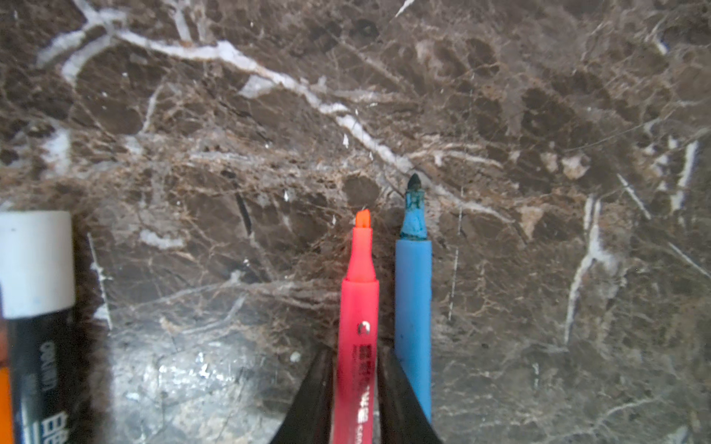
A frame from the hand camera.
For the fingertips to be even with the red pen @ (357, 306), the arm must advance 0.5 centimetres.
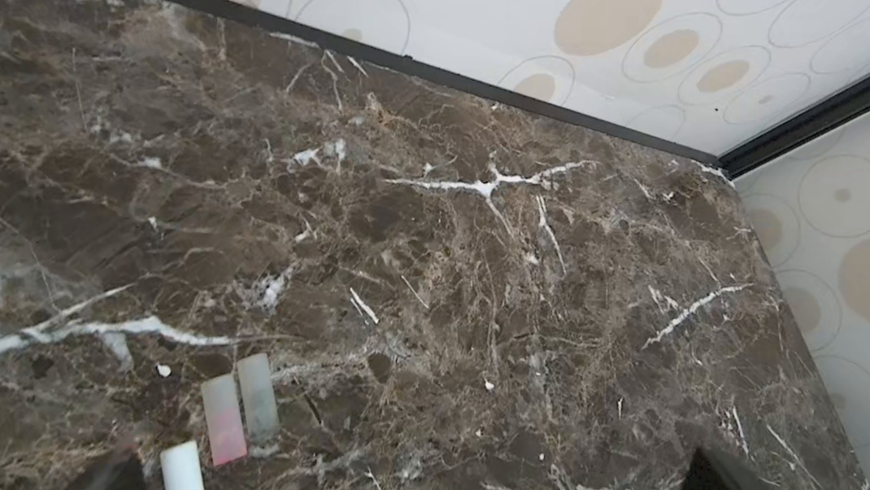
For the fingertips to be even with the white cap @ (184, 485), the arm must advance 9.1 centimetres.
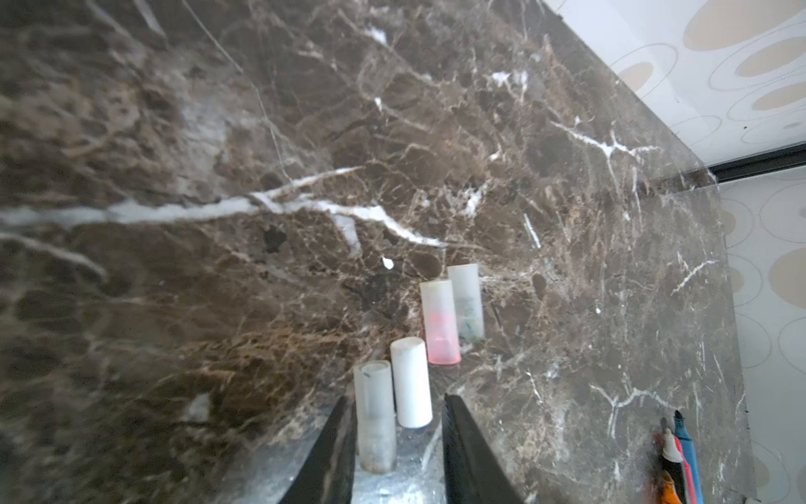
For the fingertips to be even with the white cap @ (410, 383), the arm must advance 1.9 centimetres.
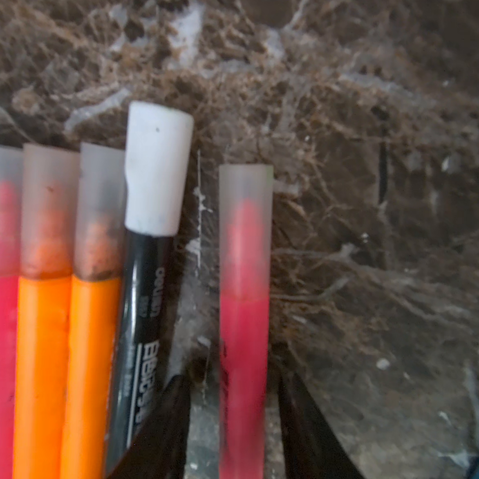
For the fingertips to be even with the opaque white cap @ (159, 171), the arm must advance 0.8 centimetres.
